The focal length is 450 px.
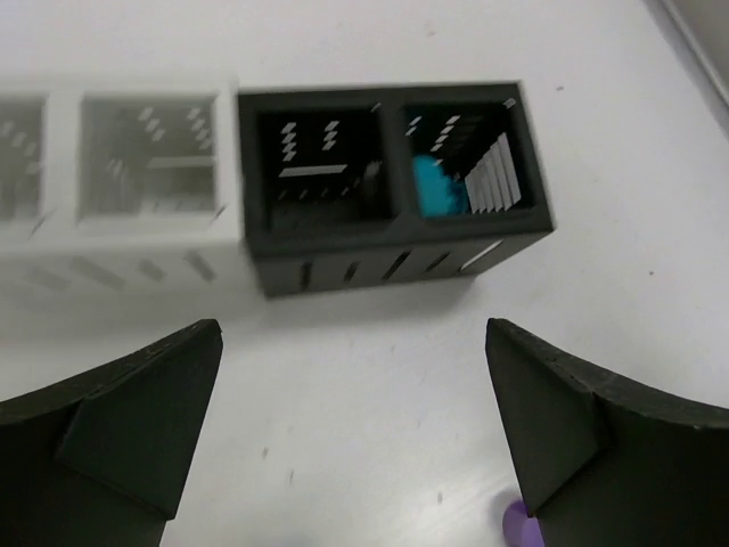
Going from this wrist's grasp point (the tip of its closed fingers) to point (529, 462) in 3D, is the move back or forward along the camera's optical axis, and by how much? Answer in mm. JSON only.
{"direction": "back", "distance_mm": 38}

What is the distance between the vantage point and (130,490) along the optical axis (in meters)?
0.10

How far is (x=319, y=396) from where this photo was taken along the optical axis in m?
0.36

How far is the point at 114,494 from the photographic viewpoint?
90 mm

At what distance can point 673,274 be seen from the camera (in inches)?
17.24

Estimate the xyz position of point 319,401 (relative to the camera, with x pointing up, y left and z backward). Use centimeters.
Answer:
(-9.8, 3.9, -35.9)

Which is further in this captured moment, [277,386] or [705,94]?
[705,94]

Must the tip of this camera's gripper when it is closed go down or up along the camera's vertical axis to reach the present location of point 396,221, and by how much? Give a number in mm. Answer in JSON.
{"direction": "up", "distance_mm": 51}

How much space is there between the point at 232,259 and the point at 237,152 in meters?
0.07

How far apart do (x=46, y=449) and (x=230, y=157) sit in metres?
0.21

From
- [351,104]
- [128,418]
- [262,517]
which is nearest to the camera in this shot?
[128,418]

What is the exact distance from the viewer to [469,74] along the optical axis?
1.488 ft

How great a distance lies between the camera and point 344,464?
1.151 ft

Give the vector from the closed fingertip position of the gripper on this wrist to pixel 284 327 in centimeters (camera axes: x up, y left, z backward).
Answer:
(-2.3, 6.3, -21.8)

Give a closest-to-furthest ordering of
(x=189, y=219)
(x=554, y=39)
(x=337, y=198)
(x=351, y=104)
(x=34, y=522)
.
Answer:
(x=34, y=522) < (x=189, y=219) < (x=351, y=104) < (x=337, y=198) < (x=554, y=39)

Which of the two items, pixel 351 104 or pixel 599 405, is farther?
pixel 351 104

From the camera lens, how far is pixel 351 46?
0.44 meters

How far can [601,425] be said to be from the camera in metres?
0.08

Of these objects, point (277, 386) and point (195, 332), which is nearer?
point (195, 332)

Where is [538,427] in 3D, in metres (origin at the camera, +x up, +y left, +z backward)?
(-0.035, -0.040, -0.105)

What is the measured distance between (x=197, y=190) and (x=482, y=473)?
12.89 inches

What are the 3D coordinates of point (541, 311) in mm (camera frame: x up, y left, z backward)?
(-29, -159, -406)

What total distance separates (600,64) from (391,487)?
0.48 meters

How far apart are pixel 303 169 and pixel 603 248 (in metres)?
0.30

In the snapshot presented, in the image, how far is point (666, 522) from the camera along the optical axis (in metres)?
0.06

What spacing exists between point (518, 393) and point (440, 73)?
409 mm

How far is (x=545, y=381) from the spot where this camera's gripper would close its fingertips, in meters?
0.07
